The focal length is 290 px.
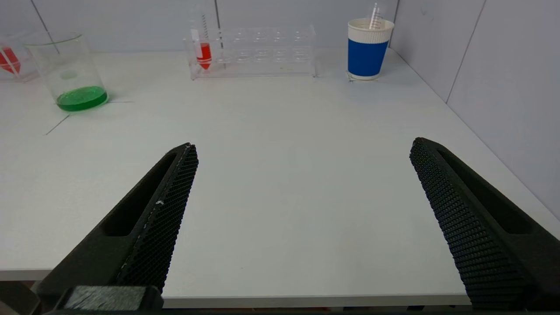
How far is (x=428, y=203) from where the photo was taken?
286 millimetres

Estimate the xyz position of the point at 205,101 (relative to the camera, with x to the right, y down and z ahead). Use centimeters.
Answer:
(-12.6, -9.8, 47.0)

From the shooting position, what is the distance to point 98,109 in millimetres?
459

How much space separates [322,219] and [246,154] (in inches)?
5.26

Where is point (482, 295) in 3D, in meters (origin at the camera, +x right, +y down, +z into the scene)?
(0.056, 0.038, 0.079)

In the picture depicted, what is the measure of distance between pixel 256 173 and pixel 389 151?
0.168 metres

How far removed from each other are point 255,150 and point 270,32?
0.406 metres

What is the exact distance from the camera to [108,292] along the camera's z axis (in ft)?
0.198

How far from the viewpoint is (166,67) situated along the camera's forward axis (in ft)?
1.952

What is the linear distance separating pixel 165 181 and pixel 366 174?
26.2 centimetres

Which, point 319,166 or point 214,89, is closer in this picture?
point 319,166

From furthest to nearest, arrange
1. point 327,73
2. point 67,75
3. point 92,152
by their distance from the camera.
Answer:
1. point 327,73
2. point 67,75
3. point 92,152

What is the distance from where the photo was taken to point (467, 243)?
0.283 ft

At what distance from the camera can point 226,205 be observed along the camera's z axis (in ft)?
0.956

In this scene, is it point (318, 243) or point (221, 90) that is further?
point (221, 90)

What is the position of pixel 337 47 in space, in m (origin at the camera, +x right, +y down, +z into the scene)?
(0.131, -0.272, 0.677)

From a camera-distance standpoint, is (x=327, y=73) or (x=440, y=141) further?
(x=327, y=73)

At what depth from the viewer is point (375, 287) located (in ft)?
0.721

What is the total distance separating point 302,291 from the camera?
0.719ft

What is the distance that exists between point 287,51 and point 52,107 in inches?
16.50

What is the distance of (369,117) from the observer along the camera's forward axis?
0.420 meters

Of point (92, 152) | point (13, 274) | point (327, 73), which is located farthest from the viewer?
point (327, 73)

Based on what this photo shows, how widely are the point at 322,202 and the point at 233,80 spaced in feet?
1.105
